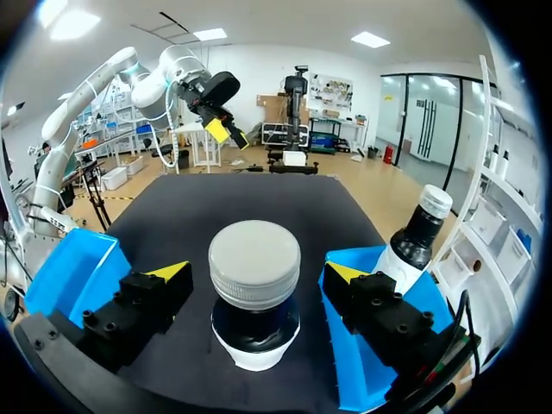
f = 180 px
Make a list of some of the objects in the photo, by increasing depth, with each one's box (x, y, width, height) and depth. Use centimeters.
- black bottle white cap: [209, 220, 91, 90]; 6.7 cm
- white storage bin: [102, 167, 26, 23]; 199.9 cm
- white storage bin: [126, 156, 18, 19]; 246.2 cm
- black trash can: [178, 149, 12, 20]; 260.5 cm
- red fire extinguisher: [383, 146, 10, 19]; 351.9 cm
- cardboard box: [257, 95, 52, 30]; 358.0 cm
- white pegboard: [309, 72, 44, 39]; 360.3 cm
- black trash can: [367, 147, 12, 12]; 364.2 cm

